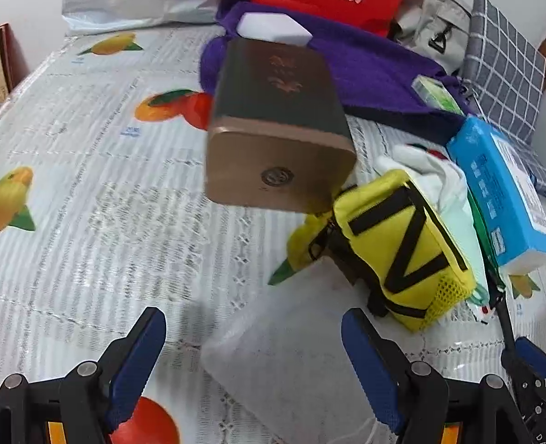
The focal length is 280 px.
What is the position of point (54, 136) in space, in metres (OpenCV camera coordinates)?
(-0.182, -0.076, 0.177)

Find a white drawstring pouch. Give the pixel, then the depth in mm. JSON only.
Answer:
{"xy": [295, 363], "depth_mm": 136}

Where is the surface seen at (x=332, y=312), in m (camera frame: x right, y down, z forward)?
(0.035, 0.052, 0.155)

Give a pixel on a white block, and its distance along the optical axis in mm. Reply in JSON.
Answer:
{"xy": [274, 29], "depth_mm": 258}

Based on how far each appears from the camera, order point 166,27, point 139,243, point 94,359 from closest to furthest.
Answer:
point 94,359
point 139,243
point 166,27

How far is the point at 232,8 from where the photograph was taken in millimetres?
301

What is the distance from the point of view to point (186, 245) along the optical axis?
0.16 m

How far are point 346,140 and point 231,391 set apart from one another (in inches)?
5.57

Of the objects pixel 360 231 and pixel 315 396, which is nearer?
pixel 315 396

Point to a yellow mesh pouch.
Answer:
(400,244)

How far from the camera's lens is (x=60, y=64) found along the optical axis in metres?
0.23

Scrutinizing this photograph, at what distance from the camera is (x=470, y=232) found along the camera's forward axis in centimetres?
18.3

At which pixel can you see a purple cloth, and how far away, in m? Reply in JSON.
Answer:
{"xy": [368, 70], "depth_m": 0.327}

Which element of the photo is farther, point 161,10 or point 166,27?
point 166,27

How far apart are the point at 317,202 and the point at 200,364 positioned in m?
0.12

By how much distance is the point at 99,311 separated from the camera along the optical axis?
0.411 ft

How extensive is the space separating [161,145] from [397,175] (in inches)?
6.71

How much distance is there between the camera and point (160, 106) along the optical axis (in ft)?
0.70

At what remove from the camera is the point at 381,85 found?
310mm

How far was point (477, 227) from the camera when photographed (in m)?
0.19

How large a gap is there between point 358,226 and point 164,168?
136 millimetres
